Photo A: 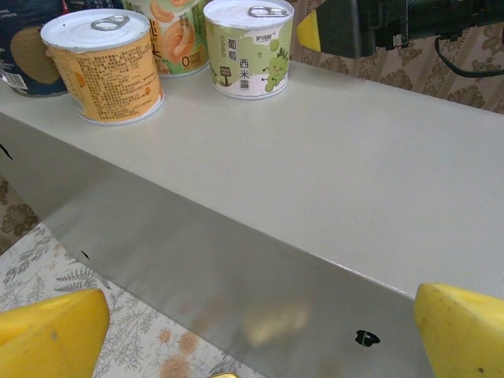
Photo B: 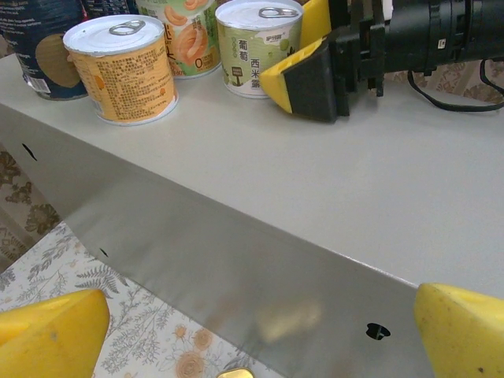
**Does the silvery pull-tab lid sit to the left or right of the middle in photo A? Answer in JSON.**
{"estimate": "left"}

